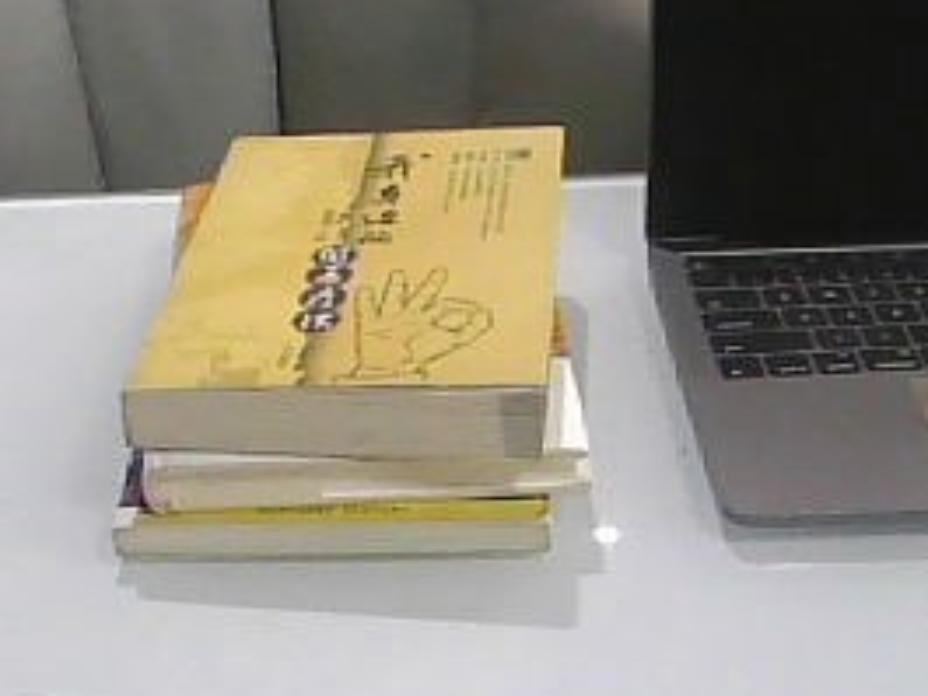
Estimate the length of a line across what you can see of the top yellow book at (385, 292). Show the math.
Physical size ≈ 14.3 cm
Endpoints: (169, 292), (551, 292)
Apparent size = 551 − 169 = 382 px
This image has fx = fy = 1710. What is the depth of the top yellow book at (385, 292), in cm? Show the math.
Distance from the camera = focal length × physical size ÷ apparent size = 1710 × 14.3 ÷ 382 = 64.0 cm
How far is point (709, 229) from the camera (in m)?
0.774
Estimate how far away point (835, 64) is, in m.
0.744
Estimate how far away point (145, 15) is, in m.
1.078
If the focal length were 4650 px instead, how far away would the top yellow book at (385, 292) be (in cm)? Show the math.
Distance from the camera = focal length × physical size ÷ apparent size = 4650 × 14.3 ÷ 382 = 174.1 cm
